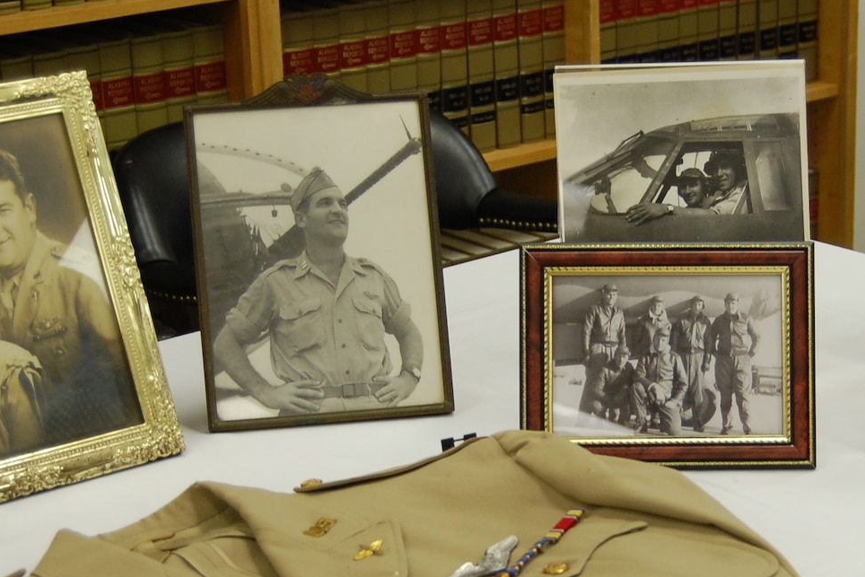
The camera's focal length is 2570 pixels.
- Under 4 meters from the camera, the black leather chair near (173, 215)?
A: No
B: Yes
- B
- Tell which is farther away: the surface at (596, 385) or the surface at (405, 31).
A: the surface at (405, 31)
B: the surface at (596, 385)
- A
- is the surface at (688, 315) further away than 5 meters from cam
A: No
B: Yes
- A
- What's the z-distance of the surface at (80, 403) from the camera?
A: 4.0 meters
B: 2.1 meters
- B
